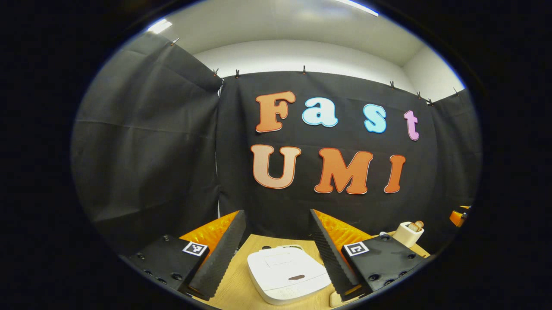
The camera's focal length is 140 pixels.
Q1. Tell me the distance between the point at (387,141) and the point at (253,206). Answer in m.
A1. 1.094 meters

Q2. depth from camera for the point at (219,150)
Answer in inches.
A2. 39.6 inches

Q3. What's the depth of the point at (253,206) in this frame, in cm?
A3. 93.9 centimeters

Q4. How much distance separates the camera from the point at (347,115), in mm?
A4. 784 millimeters

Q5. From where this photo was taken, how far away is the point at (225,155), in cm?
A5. 99.4 centimeters

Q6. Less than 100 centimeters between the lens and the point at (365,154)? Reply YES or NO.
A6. YES

